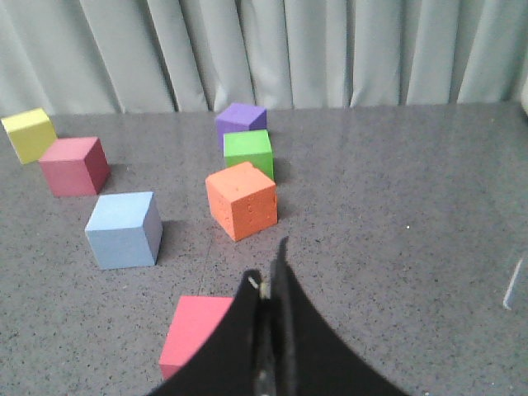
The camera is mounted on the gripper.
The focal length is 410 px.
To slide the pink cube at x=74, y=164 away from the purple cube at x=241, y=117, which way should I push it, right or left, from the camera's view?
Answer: left
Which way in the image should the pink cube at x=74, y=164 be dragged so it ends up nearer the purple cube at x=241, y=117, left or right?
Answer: right
